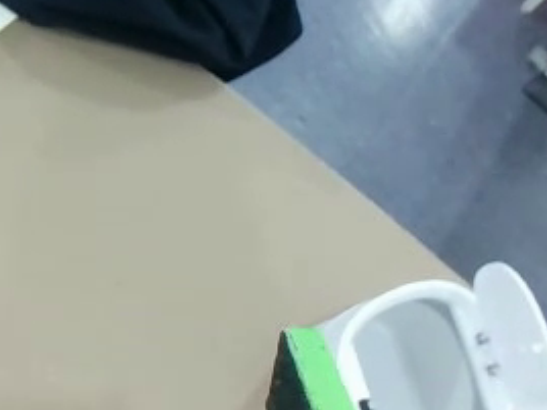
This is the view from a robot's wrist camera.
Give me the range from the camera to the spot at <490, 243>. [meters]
Around 1.781 meters.
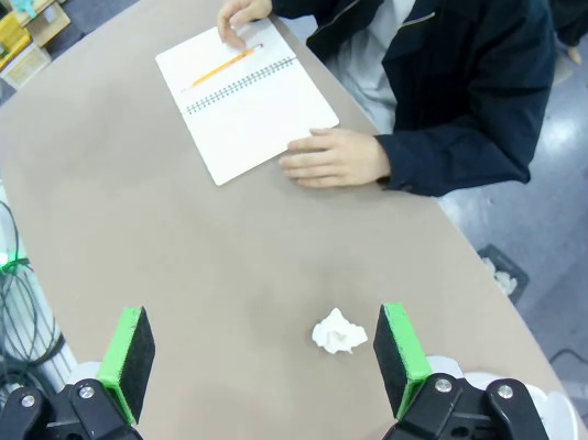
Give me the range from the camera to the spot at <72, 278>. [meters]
Around 0.572 meters.
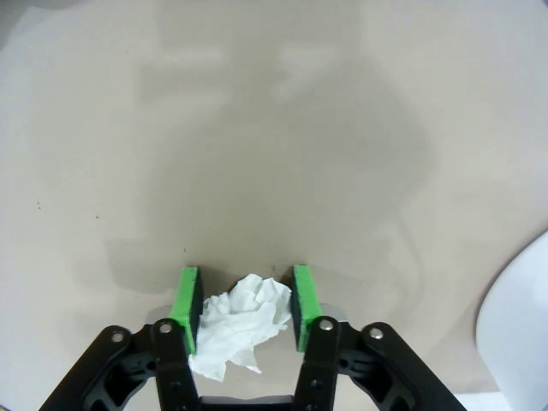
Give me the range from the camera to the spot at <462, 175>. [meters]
Around 0.134 meters.
